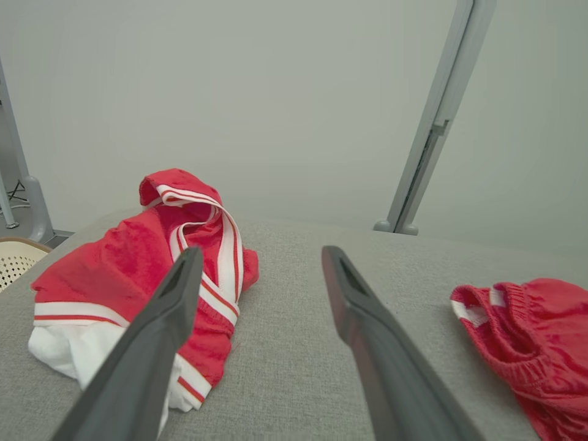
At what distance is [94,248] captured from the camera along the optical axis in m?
0.203

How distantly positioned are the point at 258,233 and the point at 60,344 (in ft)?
0.828

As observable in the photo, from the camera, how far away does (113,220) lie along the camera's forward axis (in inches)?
15.59

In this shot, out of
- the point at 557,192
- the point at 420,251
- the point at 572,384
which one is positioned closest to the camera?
the point at 572,384

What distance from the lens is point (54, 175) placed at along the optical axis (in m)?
0.725

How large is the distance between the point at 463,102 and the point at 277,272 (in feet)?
1.934

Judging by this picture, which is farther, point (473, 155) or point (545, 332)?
point (473, 155)

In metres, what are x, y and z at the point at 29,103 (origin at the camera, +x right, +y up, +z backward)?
(-0.620, 0.278, -0.643)

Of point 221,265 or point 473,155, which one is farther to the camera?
point 473,155

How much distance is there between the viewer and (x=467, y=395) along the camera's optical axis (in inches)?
8.63

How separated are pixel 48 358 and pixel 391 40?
0.713m

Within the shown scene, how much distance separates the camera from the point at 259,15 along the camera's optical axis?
586 millimetres

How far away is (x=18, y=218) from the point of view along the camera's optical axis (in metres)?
0.977

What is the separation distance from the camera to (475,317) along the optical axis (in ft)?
0.870

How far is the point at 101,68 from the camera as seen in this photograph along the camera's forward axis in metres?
0.617

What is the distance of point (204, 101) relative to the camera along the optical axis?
2.149 feet

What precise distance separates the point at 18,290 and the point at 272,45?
1.936 ft

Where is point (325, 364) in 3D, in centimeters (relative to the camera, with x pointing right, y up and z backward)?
(2.4, -11.0, -22.4)

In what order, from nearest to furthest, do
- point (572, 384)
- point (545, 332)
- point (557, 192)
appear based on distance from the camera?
1. point (572, 384)
2. point (545, 332)
3. point (557, 192)

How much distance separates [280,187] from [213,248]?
0.506m

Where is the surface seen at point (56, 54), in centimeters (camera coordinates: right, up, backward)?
(-51.3, 36.0, -60.0)

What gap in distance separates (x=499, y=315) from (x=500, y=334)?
0.067 feet

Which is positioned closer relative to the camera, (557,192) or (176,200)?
(176,200)
